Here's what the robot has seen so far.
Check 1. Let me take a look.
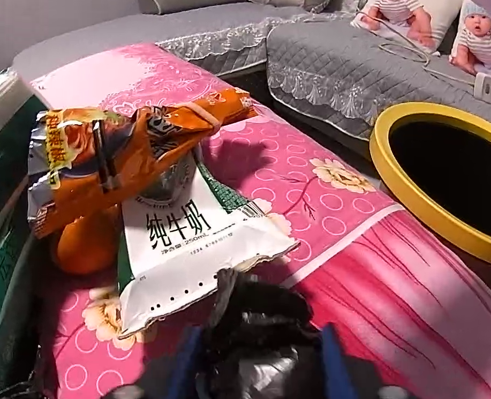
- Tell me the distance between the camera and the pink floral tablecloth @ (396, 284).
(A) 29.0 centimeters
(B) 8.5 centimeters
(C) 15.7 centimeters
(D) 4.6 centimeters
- C
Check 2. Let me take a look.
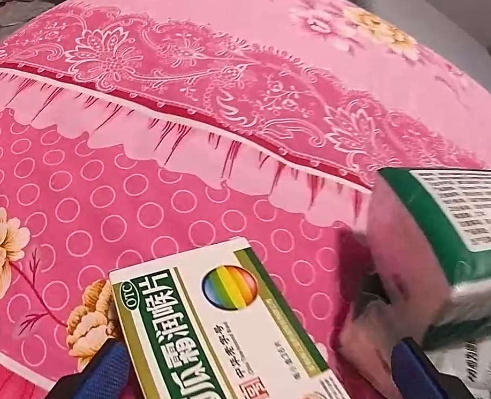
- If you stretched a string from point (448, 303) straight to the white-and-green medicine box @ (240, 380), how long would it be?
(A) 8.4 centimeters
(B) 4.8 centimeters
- A
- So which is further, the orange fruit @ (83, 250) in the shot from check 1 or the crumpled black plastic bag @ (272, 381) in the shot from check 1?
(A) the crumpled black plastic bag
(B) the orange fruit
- B
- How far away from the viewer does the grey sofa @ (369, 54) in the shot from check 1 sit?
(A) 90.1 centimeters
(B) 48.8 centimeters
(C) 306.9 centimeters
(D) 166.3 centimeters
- A
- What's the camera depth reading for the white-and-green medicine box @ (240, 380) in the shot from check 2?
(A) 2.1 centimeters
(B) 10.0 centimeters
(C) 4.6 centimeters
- B
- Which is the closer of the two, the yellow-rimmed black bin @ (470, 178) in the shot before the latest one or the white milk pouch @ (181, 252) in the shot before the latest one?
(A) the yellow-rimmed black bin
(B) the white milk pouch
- B
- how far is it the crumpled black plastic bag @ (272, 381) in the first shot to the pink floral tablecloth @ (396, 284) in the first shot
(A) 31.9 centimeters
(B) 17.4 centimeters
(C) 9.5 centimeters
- C
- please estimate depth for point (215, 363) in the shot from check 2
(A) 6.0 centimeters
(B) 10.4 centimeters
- B
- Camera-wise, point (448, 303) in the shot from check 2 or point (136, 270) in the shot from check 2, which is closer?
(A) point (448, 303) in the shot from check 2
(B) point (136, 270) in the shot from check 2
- A
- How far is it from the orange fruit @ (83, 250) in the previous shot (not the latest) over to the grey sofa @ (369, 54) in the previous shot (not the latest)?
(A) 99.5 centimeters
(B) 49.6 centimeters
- A
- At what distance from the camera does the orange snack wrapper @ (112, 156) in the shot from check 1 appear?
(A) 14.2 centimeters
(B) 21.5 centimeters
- A
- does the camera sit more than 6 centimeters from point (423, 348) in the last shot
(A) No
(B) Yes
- B
